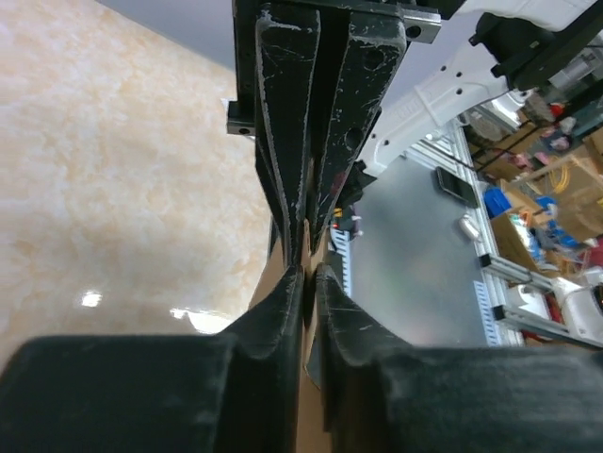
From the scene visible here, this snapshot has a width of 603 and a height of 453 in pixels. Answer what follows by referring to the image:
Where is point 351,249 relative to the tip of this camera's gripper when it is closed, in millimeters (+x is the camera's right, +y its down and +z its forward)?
(77, 20, 485)

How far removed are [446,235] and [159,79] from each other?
2.112 ft

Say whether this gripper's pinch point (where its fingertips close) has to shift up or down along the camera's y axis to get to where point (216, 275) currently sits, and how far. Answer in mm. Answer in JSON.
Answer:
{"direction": "down", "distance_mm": 43}

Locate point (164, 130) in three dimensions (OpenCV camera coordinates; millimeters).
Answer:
(-208, -141, 538)

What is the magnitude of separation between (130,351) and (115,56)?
2.113 feet

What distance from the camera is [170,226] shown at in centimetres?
47.5

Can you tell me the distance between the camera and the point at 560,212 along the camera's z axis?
2603 mm

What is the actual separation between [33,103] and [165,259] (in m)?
0.25

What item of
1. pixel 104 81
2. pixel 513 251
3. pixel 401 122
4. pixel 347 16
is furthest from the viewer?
pixel 513 251

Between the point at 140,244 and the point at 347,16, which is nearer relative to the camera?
the point at 347,16

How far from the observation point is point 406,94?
468 millimetres

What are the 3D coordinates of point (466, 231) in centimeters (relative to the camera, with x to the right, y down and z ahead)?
(37.0, 1.1, 84.4)

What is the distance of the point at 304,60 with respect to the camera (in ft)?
0.43

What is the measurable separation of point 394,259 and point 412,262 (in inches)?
1.84

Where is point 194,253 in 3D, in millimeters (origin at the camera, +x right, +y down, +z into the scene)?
(-145, 34, 476)

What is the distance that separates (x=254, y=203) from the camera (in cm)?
56.9

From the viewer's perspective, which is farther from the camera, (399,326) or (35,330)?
(399,326)

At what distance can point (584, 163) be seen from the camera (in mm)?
2787

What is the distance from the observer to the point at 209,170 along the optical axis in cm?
55.0

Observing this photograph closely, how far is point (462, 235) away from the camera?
0.85m

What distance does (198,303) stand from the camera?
44.9 cm

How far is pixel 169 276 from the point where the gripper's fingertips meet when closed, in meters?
0.34

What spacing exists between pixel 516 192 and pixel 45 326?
3330mm

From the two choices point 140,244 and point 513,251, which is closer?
point 140,244

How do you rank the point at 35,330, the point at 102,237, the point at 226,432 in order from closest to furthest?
1. the point at 226,432
2. the point at 35,330
3. the point at 102,237

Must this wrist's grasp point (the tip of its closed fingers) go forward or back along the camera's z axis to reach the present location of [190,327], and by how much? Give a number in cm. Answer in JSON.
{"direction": "forward", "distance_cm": 28.3}

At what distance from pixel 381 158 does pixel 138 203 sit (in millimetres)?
319
